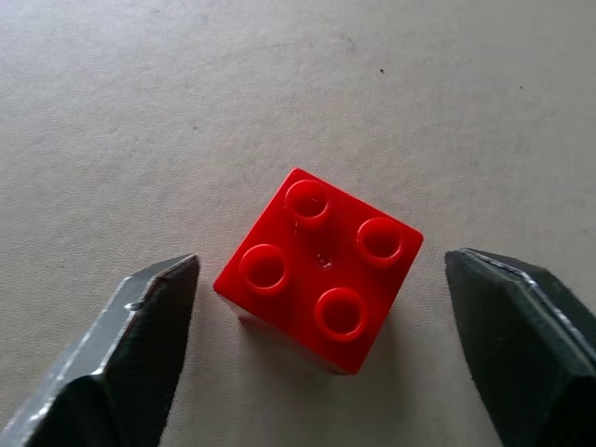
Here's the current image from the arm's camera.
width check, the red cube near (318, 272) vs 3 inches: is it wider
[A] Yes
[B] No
[B]
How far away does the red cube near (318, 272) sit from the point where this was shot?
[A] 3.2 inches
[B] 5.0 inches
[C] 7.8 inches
[A]
